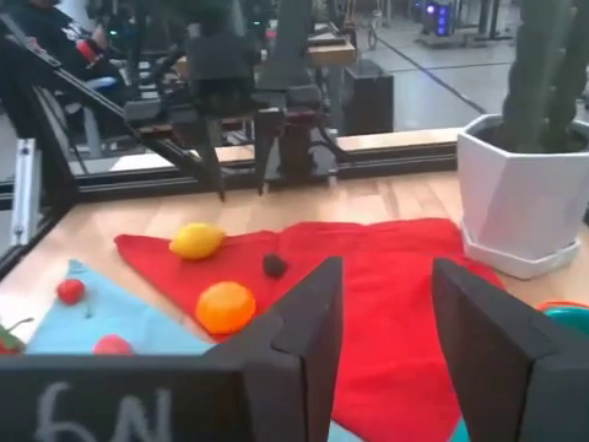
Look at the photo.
Which way should the gripper drift, left or right, to bump into the red strawberry at pixel x=119, y=344?
Answer: Left.
Which way should the camera pan to push the red strawberry at pixel x=119, y=344 further from the centre of the view, right or left?
Answer: Right.
